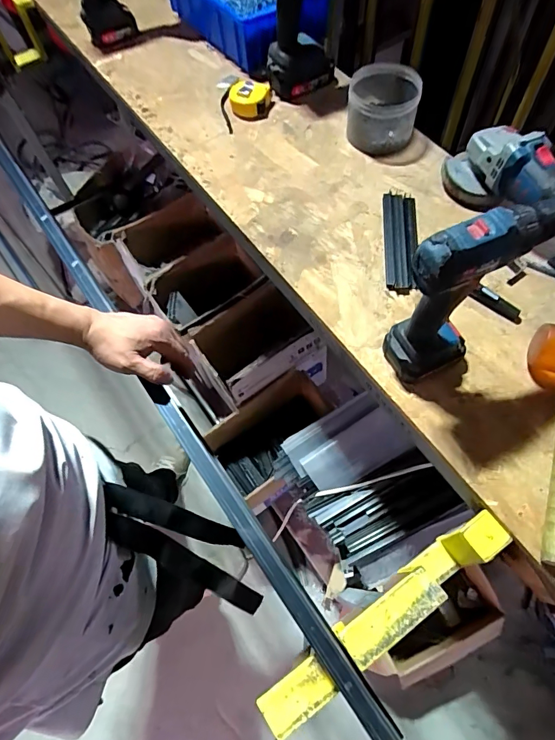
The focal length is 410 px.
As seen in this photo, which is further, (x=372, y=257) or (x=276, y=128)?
(x=276, y=128)

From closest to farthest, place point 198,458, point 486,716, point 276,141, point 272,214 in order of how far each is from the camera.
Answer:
1. point 198,458
2. point 272,214
3. point 276,141
4. point 486,716

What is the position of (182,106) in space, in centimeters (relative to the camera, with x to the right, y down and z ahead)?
(-17.5, -48.8, 85.1)

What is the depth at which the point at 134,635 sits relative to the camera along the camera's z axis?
446 millimetres

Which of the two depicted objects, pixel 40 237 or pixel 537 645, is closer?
pixel 537 645

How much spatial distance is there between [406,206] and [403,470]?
0.493 metres

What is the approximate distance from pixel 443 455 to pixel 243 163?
59.3cm

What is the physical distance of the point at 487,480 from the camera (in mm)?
467

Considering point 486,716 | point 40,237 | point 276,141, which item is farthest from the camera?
point 40,237

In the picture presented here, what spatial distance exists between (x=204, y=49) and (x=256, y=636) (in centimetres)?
148.0

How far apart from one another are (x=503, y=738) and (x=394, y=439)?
3.192 feet

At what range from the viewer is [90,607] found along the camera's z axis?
38.2cm

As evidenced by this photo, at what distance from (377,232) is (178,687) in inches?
52.69

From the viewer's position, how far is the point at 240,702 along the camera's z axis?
110.5 centimetres

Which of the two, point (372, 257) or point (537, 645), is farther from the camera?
point (537, 645)

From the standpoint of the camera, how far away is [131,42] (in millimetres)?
948

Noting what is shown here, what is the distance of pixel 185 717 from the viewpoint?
3.625ft

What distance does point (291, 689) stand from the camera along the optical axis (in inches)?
15.48

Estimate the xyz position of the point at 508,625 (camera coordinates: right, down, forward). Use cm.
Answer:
(69.1, 76.4, 111.5)

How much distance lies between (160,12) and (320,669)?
1.346m

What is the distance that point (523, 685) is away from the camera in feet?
3.522

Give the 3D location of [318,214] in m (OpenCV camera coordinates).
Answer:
(0.068, -0.241, 0.687)

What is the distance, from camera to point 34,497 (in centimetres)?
29.2
